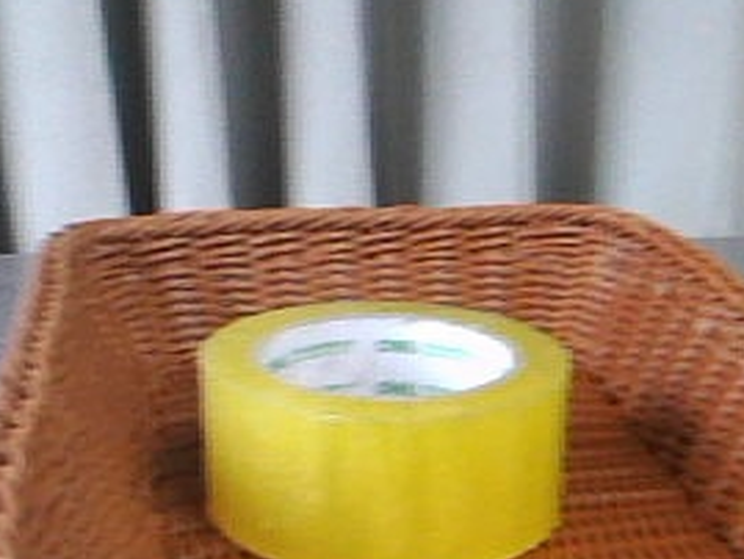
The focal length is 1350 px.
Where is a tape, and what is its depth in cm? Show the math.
Location: (385, 438)
Opposite edges: (206, 440), (562, 440)
Size in pixels = 562 - 206 = 356 px
Real size ~ 10.3 cm
Distance from the camera = focal length * real size / size in pixels = 1350 * 10.3 / 356 = 39.1 cm
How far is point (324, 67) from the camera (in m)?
0.74
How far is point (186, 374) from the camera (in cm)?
52.7
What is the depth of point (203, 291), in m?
0.54
